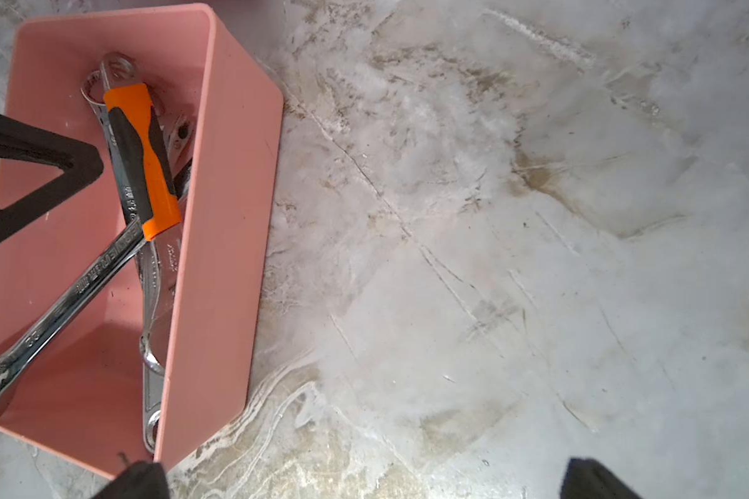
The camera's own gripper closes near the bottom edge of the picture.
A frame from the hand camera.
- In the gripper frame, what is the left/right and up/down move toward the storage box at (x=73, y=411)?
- To center the storage box at (x=73, y=411) on the tool axis, the gripper moves 19.1 centimeters to the left and 12.5 centimeters down.
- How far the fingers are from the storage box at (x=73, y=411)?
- The Euclidean distance from the gripper fingertips to the storage box at (x=73, y=411) is 26.4 centimeters.
